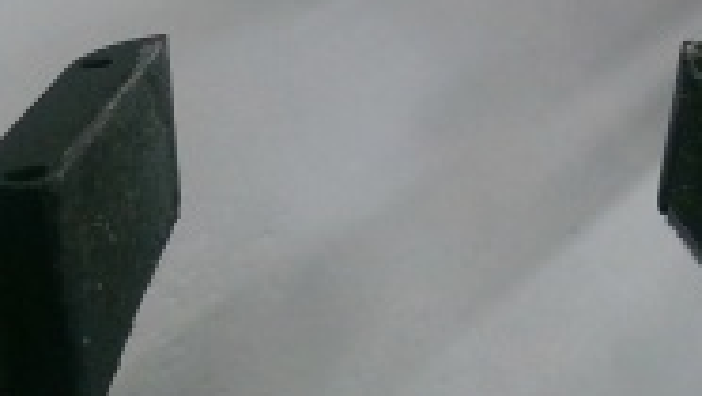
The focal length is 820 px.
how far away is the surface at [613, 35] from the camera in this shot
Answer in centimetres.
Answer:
18
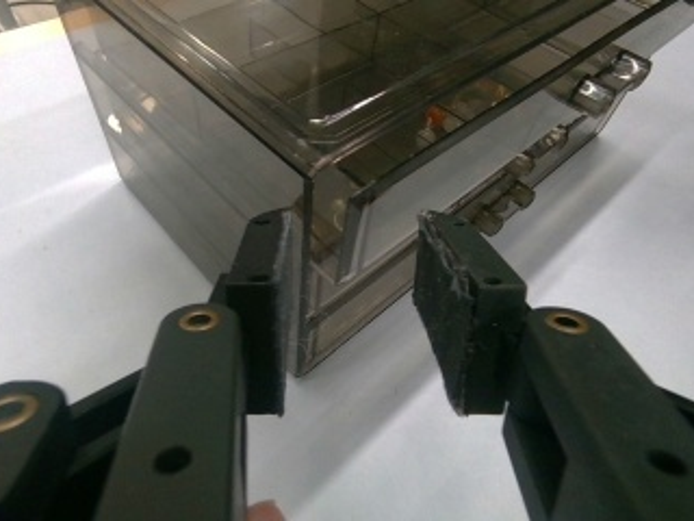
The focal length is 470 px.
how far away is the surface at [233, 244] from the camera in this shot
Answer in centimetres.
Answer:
14
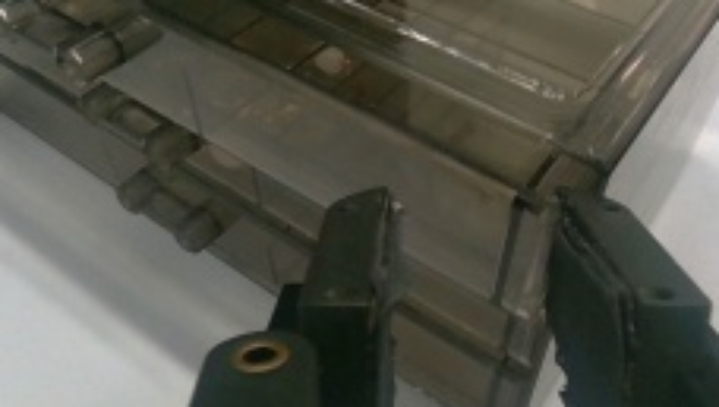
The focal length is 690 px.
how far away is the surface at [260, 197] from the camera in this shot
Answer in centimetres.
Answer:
18
